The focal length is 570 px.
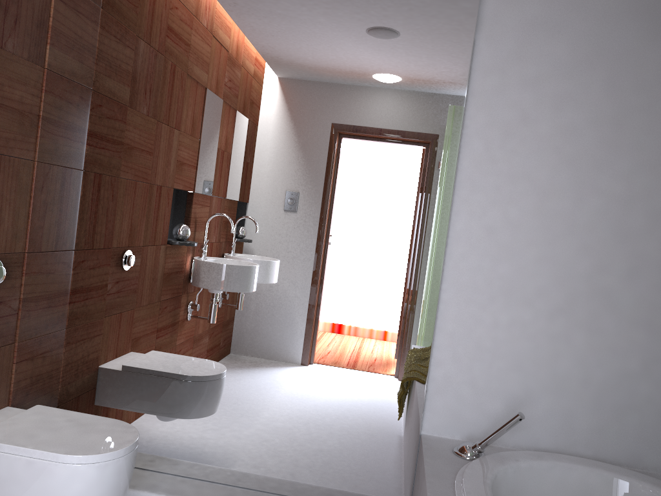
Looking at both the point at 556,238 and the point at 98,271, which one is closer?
the point at 556,238

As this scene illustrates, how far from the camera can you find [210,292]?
221cm

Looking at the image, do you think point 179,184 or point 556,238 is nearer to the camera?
point 556,238

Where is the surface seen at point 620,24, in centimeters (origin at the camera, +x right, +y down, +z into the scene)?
(103, -79, 202)

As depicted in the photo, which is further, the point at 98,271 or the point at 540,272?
the point at 98,271

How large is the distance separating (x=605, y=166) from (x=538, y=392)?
85 centimetres

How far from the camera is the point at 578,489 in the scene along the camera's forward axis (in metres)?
1.93

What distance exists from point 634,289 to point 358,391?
3.48ft

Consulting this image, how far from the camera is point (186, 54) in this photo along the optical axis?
2.20m

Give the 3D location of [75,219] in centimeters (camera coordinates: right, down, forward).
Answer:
(-100, -11, 225)

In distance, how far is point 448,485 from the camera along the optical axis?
1.72m

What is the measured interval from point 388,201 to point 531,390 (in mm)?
867

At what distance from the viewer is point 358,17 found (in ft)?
6.94

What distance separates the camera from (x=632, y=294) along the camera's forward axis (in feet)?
6.70

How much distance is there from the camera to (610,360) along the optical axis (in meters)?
2.06

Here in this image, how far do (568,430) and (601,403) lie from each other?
0.50ft

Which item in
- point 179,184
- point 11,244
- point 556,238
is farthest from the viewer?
point 179,184

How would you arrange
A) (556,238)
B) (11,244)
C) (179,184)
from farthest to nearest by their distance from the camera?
(179,184) → (556,238) → (11,244)

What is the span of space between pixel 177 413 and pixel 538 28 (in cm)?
198

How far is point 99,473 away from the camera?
65.8 inches

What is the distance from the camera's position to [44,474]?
164cm

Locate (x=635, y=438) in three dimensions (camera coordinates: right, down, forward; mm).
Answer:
(1095, 682, 2055)

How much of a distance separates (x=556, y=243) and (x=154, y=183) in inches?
60.2
